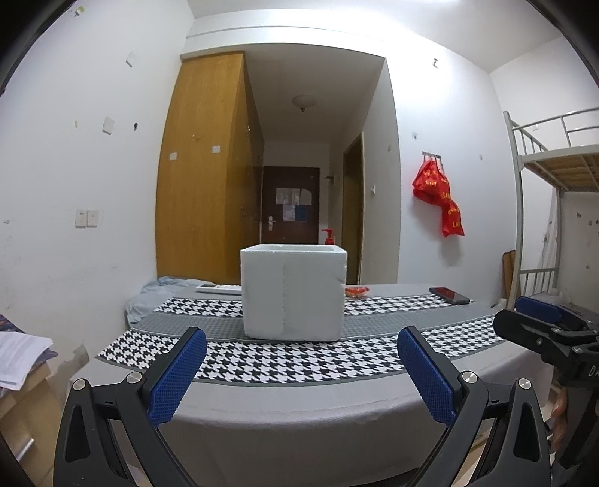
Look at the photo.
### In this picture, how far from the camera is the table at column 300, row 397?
Estimated at 9.7 in.

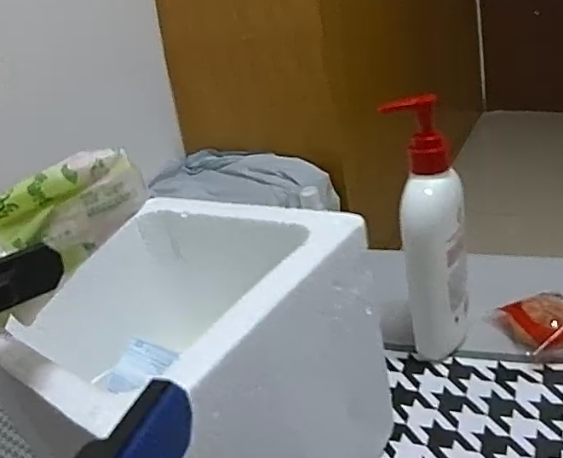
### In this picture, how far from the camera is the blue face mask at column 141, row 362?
Estimated at 11.8 in.

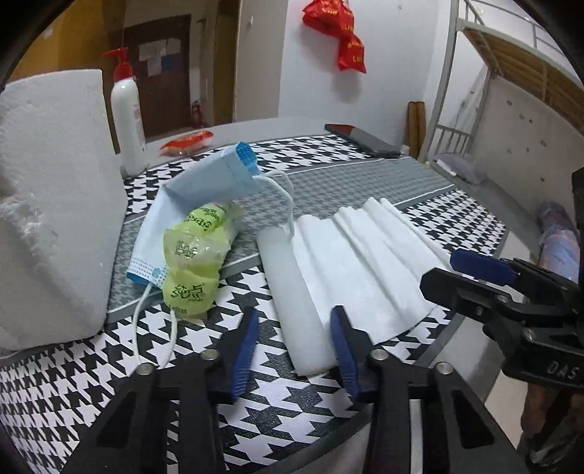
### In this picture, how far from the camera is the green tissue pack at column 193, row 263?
Estimated at 4.3 in.

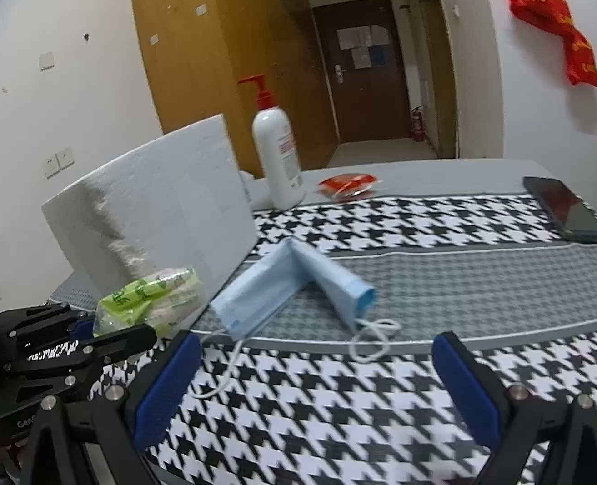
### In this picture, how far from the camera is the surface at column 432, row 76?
Estimated at 82.1 in.

